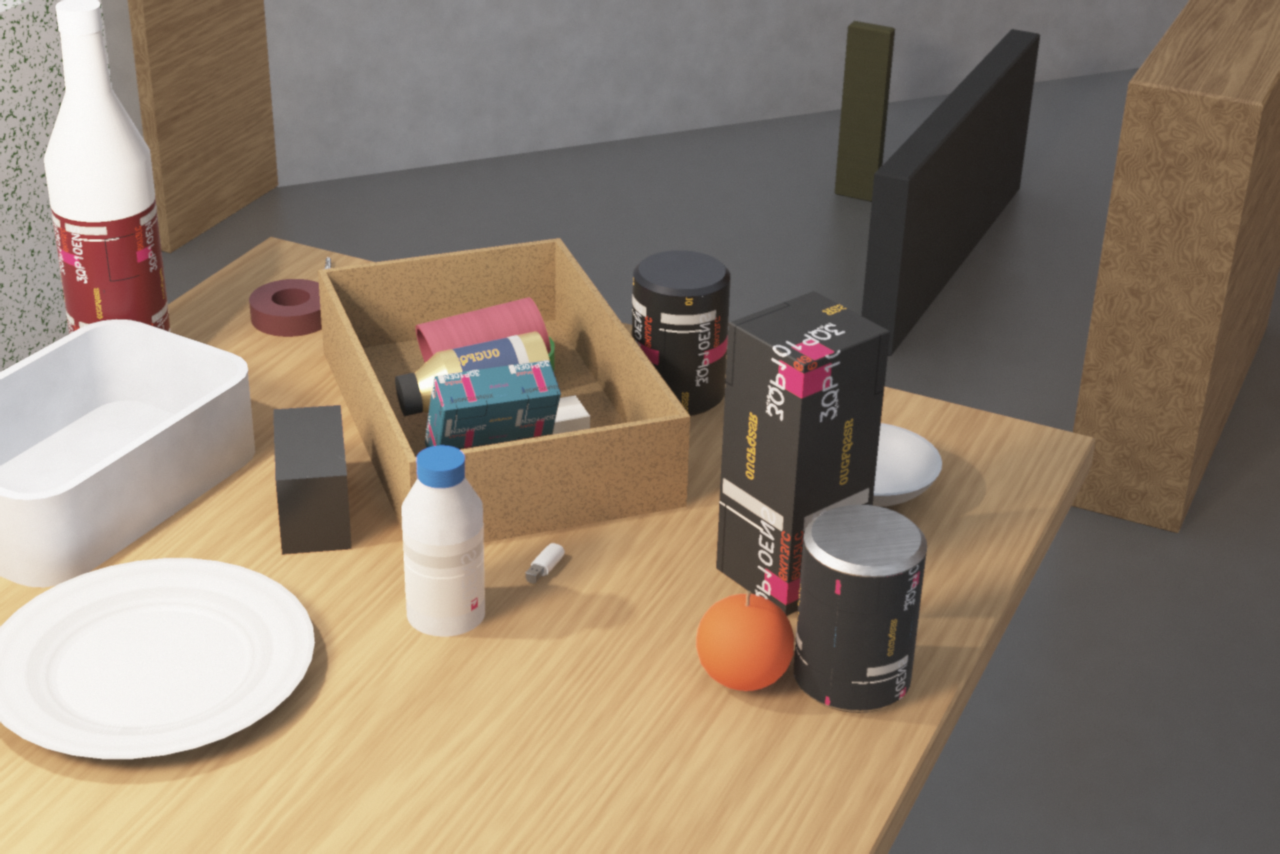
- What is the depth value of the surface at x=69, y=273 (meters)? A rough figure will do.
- 1.5 m
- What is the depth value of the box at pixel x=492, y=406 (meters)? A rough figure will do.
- 1.3 m
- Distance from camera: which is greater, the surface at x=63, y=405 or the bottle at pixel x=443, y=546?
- the surface at x=63, y=405
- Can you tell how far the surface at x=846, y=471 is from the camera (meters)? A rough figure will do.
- 1.3 m
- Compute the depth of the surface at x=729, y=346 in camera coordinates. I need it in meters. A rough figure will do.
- 1.2 m
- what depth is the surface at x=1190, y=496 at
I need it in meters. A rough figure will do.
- 3.1 m
